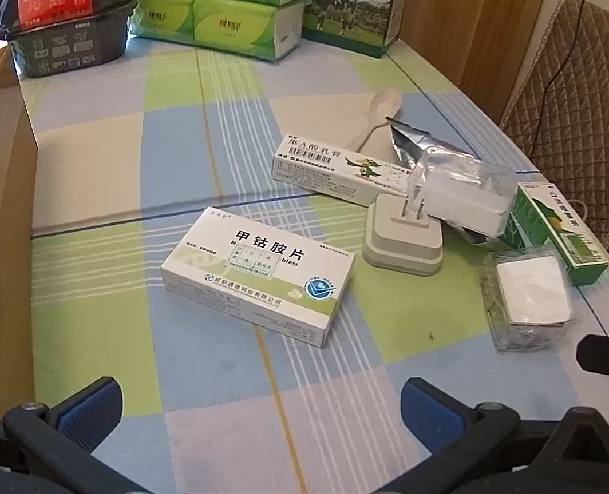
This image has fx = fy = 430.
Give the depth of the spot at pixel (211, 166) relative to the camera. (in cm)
About 38.8 cm
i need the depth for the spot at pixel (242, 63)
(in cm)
About 54.4 cm
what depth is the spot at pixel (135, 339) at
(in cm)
About 26.0 cm
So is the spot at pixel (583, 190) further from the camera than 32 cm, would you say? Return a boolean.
True
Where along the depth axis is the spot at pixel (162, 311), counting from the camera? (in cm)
About 27.8 cm
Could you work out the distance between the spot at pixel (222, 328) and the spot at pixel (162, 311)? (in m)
About 0.044 m
